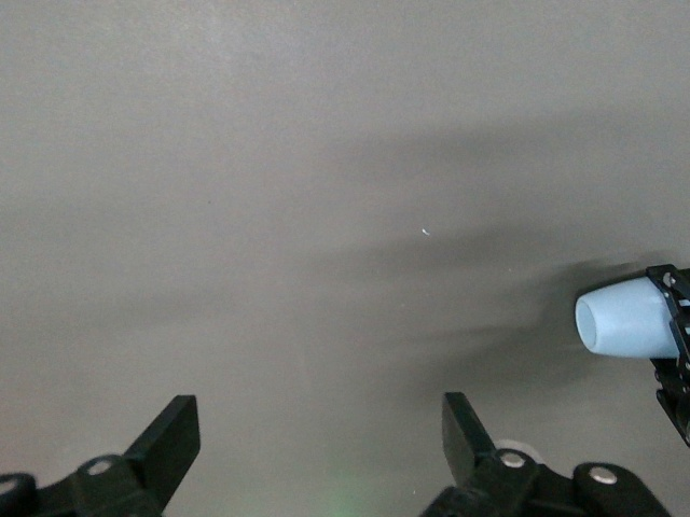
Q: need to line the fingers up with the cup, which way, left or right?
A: right
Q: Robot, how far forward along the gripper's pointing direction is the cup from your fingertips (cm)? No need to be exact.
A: approx. 19 cm
